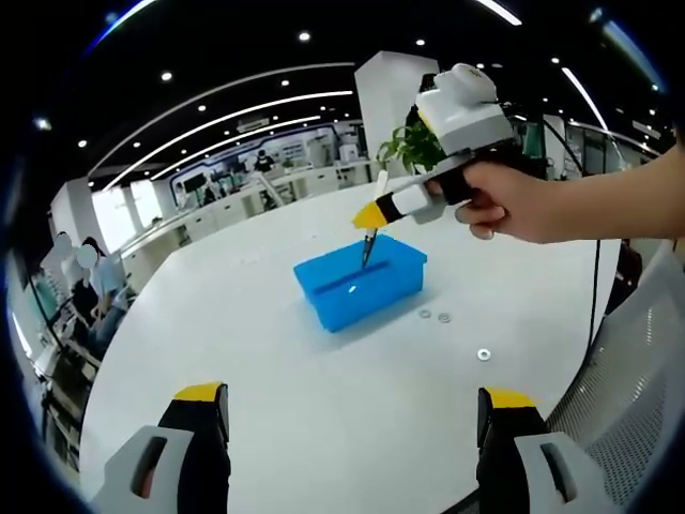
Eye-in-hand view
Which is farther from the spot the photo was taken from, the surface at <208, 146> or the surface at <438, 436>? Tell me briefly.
Farther: the surface at <208, 146>
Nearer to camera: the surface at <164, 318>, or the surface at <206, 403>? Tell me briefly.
The surface at <206, 403>, I think.
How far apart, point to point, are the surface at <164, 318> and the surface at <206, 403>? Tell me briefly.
Looks like 49.1 cm.
